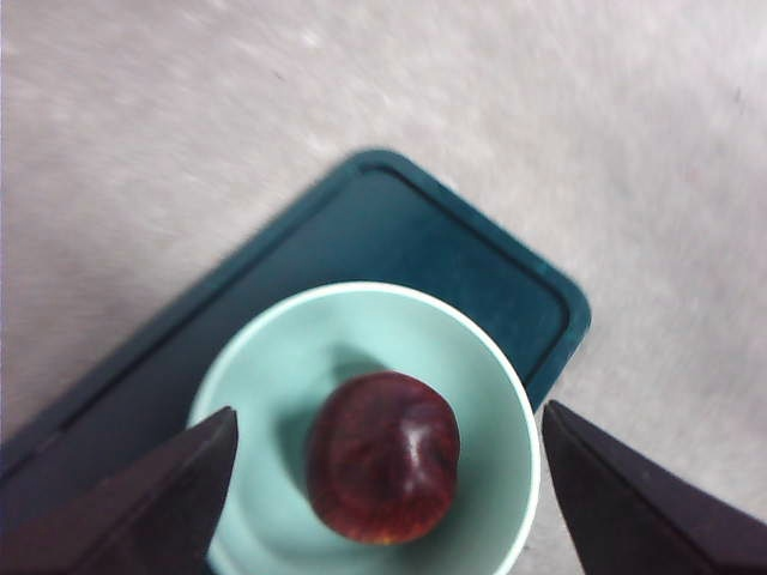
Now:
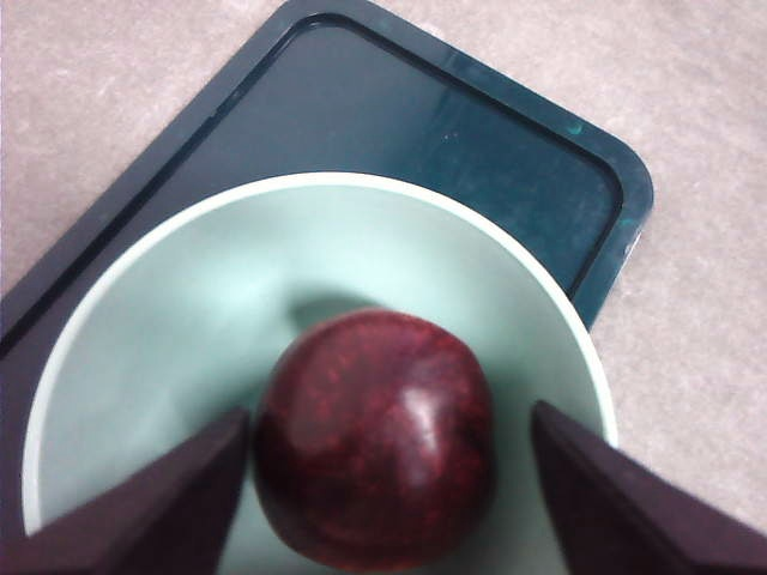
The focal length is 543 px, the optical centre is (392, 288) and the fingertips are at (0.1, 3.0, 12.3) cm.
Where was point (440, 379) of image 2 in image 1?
[424, 417]
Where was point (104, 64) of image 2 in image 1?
[221, 176]
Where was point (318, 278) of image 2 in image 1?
[354, 348]
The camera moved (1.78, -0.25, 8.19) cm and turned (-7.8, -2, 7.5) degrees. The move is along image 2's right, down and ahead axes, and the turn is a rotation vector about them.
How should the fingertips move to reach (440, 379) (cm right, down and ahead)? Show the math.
Same point in image 1: (424, 417)
Lens distortion: small
Corrected for the turn = (424, 417) rotated by (7.8, 2, -7.5) degrees = (454, 335)
Shift in y = 335 − 379 = -44 px
Pixels from centre = 335 − 288 = 47 px
Depth = (focal length × move down − pixels from centre × move ahead) / shift = (543 × (-0.25) − 47 × 8.19) / (-44) = (-135.75 − 384.93) / (-44) = -520.68 / (-44) = 11.8 cm
Right of the camera = (x − centre x) × depth / focal length = (440 − 392) × 11.8 / 543 = 1.0 cm
Down from the camera = (y − centre y) × depth / focal length = (379 − 288) × 11.8 / 543 = 2.0 cm
From the fingertips = (right, down, depth) − fingertips = (1.0, 2.0, 11.8) − (0.1, 3.0, 12.3) = (0.9, -1.0, -0.5) cm
Would the fingertips close on that exact spot? maybe
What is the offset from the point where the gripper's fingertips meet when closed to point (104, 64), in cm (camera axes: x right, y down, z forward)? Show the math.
Same point in image 1: (221, 176)
Lens distortion: small
Corrected for the turn = (221, 176) rotated by (7.8, 2, -7.5) degrees = (218, 121)
Shift in x = 218 − 104 = 114 px
Pixels from centre = 218 − 392 = -174 px
Depth = (focal length × move right − pixels from centre × move ahead) / shift = (543 × 1.78 − (-174) × 8.19) / 114 = (966.54 − (-1425.06)) / 114 = 2391.6 / 114 = 21.0 cm
Right of the camera = (x − centre x) × depth / focal length = (104 − 392) × 21.0 / 543 = -11.1 cm
Down from the camera = (y − centre y) × depth / focal length = (64 − 288) × 21.0 / 543 = -8.7 cm
From the fingertips = (right, down, depth) − fingertips = (-11.1, -8.7, 21.0) − (0.1, 3.0, 12.3) = (-11.2, -11.7, 8.7) cm
Would the fingertips close on that exact spot? no
